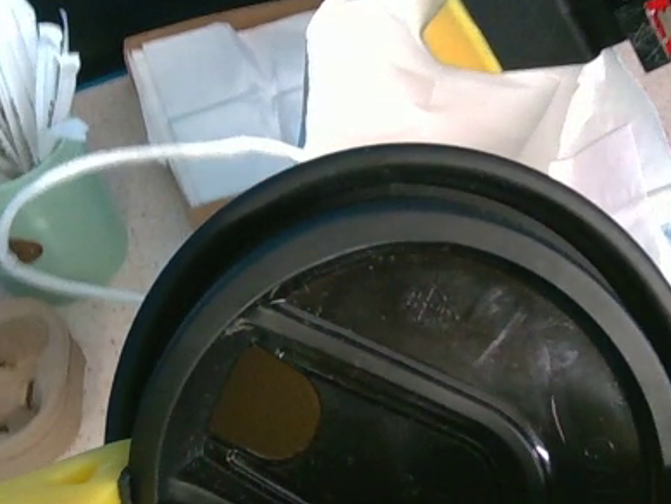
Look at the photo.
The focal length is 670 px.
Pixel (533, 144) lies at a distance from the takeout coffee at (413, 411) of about twenty-two centimetres.
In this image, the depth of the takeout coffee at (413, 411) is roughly eight centimetres.
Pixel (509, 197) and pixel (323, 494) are five centimetres apart.
